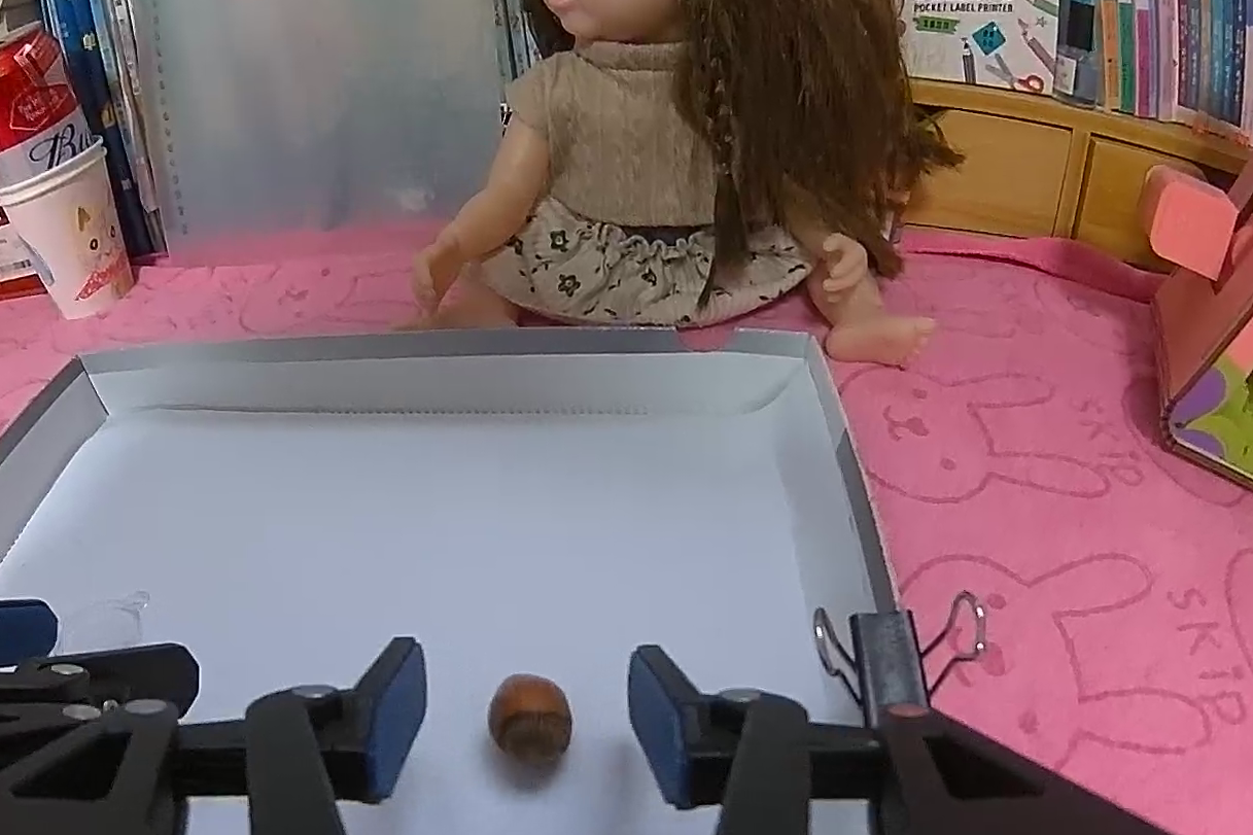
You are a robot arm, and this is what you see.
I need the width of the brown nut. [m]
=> about 0.019 metres
